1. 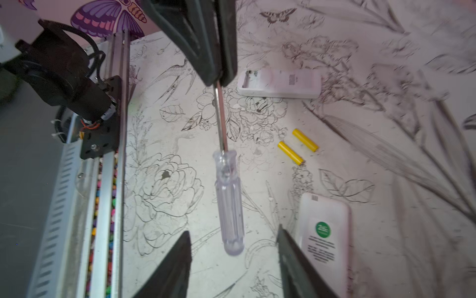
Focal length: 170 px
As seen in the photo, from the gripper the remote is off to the right.
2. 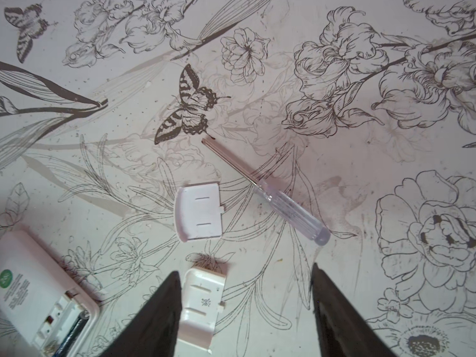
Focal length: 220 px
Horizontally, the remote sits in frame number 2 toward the left.
